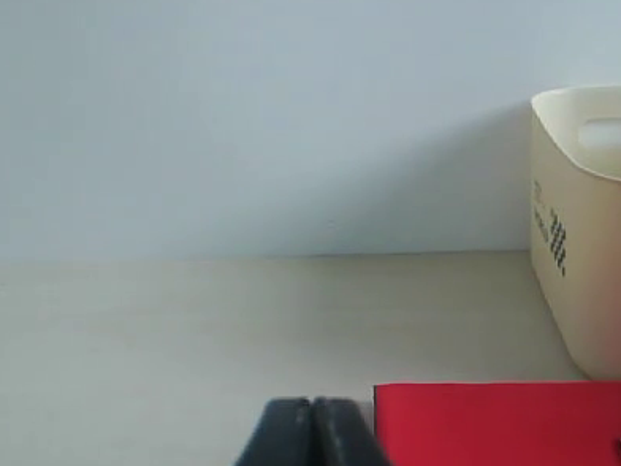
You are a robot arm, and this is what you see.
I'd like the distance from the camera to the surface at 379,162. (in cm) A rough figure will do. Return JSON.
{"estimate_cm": 67}

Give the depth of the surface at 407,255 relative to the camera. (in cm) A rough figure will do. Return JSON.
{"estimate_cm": 70}

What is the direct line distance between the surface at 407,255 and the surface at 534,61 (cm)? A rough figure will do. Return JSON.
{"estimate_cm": 20}

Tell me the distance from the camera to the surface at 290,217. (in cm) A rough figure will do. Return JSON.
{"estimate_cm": 70}

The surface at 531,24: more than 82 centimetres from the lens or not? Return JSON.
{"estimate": false}

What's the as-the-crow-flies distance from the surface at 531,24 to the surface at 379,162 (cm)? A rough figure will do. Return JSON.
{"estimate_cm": 16}

